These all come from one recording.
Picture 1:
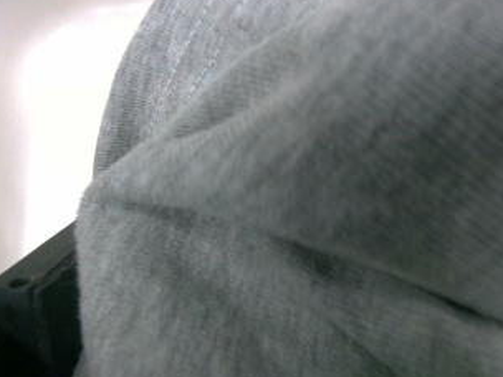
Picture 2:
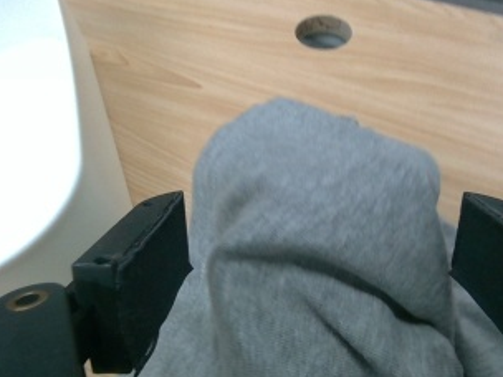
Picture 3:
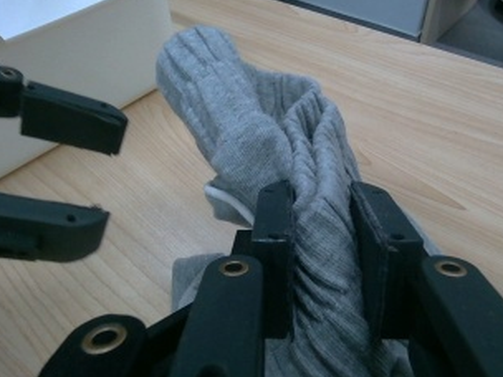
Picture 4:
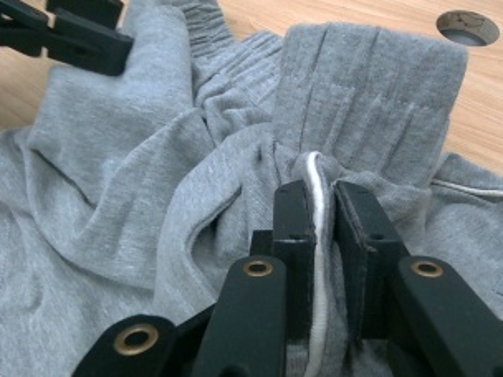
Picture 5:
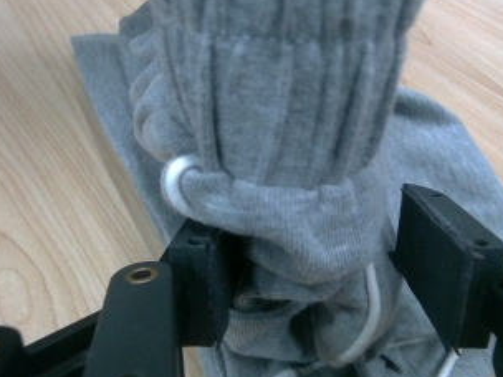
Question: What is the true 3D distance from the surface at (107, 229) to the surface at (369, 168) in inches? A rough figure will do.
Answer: 5

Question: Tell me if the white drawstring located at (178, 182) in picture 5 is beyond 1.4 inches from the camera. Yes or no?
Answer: yes

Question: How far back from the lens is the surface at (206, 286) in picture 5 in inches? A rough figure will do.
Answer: 3

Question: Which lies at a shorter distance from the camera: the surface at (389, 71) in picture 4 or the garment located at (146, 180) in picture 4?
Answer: surface at (389, 71) in picture 4

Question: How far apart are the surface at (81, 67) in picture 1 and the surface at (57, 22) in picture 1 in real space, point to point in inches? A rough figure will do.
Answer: 1

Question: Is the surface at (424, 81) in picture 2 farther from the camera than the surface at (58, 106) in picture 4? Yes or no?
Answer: yes

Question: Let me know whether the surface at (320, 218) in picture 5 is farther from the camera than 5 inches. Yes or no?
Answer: no

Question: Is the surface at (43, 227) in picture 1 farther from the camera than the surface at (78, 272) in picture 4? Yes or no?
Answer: no

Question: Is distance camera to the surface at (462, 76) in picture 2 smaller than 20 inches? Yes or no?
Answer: yes

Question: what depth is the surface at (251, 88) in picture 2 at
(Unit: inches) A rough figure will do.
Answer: 11

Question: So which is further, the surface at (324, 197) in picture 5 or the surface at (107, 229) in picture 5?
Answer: surface at (107, 229) in picture 5

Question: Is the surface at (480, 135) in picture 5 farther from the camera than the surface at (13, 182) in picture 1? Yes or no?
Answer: yes

